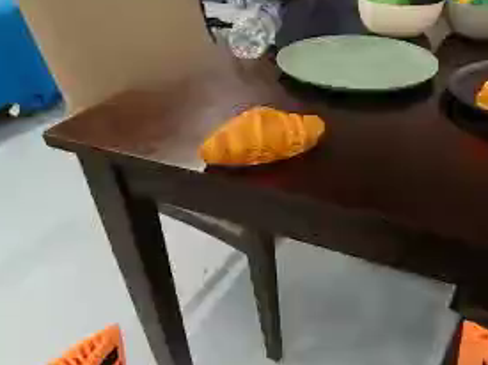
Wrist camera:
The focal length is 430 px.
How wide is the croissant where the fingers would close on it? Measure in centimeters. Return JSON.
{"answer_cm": 6.2}
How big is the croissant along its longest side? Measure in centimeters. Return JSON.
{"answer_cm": 12.6}
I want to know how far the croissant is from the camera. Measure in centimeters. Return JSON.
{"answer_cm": 43.9}
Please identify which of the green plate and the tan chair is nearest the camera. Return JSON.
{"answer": "green plate"}
